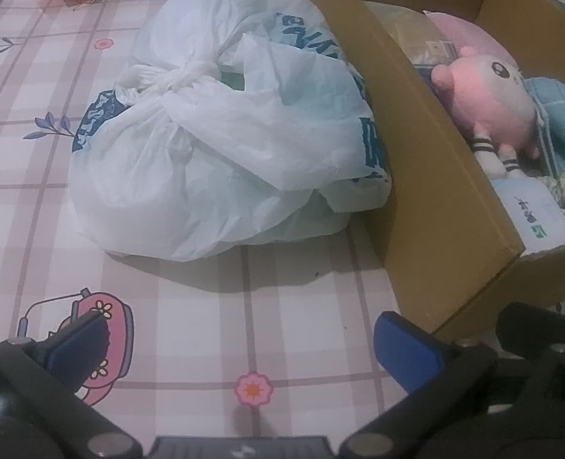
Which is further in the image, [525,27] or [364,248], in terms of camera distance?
[525,27]

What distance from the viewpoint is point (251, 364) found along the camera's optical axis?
0.245m

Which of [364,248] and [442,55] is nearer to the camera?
[364,248]

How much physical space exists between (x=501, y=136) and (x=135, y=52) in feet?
0.971

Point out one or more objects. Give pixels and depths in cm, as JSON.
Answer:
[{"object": "box", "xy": [432, 177], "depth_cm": 21.8}, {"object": "knotted white bag", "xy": [230, 141], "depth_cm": 21.7}, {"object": "checked floor mat", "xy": [0, 177], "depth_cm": 28.7}]

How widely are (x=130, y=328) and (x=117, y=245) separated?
50 mm

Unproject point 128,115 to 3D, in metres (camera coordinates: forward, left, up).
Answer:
(0.244, 0.091, 0.068)

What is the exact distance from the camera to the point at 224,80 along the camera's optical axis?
23.7cm

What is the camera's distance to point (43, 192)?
28.8cm

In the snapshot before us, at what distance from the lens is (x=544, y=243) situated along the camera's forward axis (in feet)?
0.798

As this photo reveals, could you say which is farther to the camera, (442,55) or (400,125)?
(442,55)

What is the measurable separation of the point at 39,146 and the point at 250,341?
0.750 feet

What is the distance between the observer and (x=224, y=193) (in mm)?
230

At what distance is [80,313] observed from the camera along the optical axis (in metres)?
0.245

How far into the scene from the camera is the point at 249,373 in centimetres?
24.1

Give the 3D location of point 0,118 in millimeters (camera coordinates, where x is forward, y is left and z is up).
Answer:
(321, 246, 97)

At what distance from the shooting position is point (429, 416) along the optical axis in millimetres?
71

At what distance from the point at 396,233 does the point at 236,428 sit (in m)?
0.147
